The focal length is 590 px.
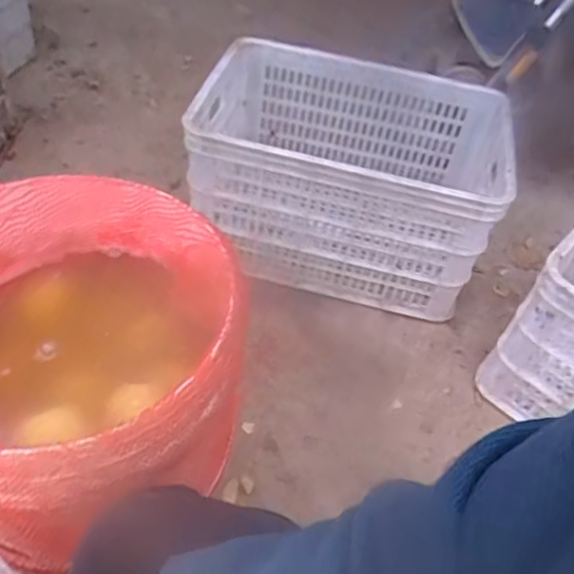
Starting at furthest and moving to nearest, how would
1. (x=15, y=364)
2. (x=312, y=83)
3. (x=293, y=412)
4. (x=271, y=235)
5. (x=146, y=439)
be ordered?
(x=312, y=83), (x=271, y=235), (x=293, y=412), (x=15, y=364), (x=146, y=439)

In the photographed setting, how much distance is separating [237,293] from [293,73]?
2.673 feet

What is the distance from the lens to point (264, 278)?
1119 millimetres

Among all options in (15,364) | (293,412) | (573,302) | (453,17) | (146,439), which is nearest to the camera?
(146,439)

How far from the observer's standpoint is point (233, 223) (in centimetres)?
105.4

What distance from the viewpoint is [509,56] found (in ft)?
4.37

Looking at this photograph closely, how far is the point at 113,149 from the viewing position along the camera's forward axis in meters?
1.32

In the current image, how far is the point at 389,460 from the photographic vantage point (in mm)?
884

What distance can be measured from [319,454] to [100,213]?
1.555 ft

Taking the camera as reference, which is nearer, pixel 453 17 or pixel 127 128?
pixel 127 128

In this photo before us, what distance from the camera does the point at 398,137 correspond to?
4.305 ft

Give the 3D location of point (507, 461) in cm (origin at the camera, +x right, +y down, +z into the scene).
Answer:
(10.0, 7.9, 26.9)

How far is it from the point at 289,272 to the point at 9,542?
26.33 inches

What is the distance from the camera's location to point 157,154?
1.38 m

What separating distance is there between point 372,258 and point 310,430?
1.048 feet

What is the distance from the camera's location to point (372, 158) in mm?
1353

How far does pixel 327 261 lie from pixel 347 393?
24.5cm

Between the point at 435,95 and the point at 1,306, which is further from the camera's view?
the point at 435,95

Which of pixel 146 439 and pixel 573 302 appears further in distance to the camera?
pixel 573 302

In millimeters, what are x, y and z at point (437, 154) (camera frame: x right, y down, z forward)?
(335, -295, 1312)

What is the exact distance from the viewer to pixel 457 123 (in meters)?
1.27

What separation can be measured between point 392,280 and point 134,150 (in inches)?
26.79

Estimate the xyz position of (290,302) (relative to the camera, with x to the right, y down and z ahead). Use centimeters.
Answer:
(0.6, 2.9, 108.5)
